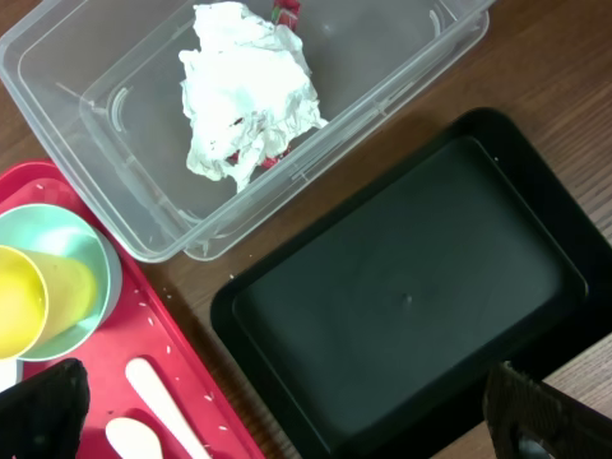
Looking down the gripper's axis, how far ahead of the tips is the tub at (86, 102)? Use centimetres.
29.7 cm
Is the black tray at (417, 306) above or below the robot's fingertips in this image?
above
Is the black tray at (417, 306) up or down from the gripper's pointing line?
down
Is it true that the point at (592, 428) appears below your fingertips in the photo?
yes
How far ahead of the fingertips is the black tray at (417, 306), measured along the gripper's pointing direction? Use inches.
8.3 in
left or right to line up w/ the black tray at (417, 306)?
right
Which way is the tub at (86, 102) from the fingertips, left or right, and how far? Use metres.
0.175 m to the left
